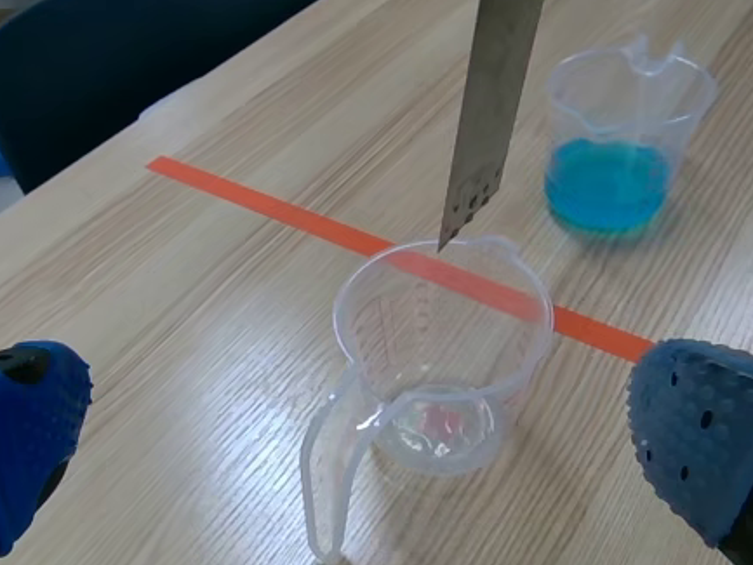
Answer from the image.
Prompt: Actual length of the cup at 626,110, please. Answer in meters.
Response: Around 0.12 m

Prompt: what is distance of the cup at 626,110 to the camera
Answer in meters.
Response: Around 0.45 m

Prompt: How broad is the cup at 626,110 in meters?
Response: Around 0.08 m

Prompt: Kindly provide the distance between the cup at 626,110 and the strip at 496,294. Answer in meters.
Response: Around 0.21 m

